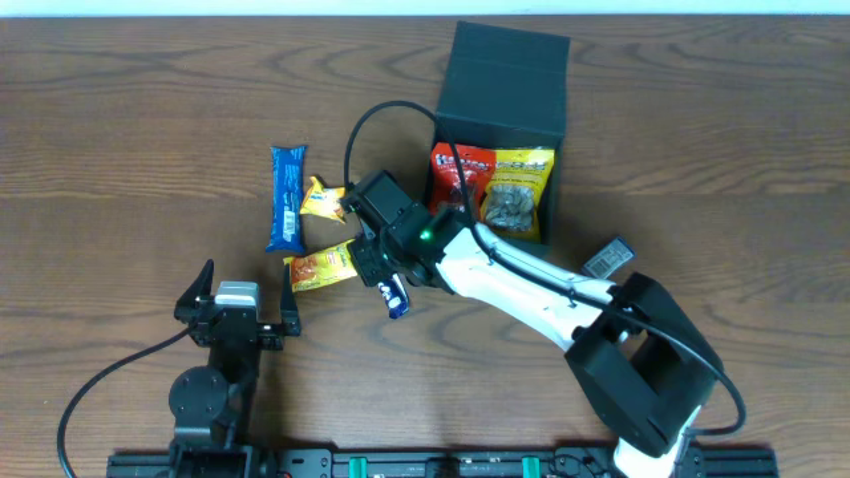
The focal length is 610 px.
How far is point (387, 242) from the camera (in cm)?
72.2
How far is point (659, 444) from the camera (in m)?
0.461
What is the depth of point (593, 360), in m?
0.443
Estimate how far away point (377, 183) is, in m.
0.646
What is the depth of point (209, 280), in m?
0.745
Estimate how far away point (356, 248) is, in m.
0.761
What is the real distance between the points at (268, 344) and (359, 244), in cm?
16.2
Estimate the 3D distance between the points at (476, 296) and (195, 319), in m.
0.322
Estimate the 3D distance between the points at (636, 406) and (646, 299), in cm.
8.1
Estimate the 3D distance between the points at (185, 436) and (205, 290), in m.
0.214
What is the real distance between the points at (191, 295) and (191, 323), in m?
0.035
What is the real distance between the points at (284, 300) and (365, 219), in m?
0.141
